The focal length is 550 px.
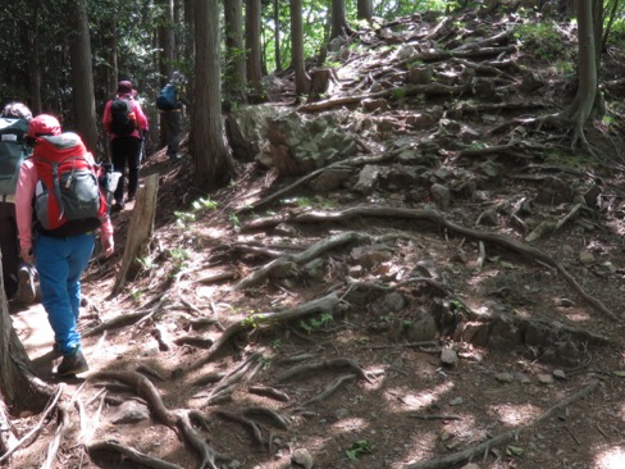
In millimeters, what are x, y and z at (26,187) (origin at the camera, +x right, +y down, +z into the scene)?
(-2182, -365, 4265)

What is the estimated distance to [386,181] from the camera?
24.3 feet

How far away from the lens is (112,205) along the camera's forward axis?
401 inches

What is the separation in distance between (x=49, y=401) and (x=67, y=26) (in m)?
9.36

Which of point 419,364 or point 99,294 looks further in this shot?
point 99,294

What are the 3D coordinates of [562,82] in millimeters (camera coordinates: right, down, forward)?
(4365, -2649, 9352)

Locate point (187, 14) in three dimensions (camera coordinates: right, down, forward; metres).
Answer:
(-3.81, -6.73, 16.55)

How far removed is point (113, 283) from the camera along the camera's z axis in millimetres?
6862

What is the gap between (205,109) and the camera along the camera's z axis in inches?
352

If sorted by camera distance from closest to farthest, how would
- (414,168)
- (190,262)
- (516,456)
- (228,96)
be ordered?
(516,456) → (190,262) → (414,168) → (228,96)

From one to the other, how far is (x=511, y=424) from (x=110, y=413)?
2.79 metres

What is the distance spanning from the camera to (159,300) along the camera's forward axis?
5664 millimetres

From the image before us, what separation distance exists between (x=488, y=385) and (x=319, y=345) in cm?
140

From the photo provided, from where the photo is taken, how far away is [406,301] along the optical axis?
517 cm

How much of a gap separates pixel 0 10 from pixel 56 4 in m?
1.02

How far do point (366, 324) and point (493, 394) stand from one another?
128 cm

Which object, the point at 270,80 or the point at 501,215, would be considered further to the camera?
the point at 270,80

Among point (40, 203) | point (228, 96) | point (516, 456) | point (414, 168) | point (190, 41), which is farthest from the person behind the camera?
point (190, 41)

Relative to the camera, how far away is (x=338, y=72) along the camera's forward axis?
11.6 m

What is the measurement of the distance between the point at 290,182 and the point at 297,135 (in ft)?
2.32

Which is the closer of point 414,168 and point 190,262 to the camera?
point 190,262

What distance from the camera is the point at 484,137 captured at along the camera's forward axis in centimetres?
837

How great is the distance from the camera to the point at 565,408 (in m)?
3.98
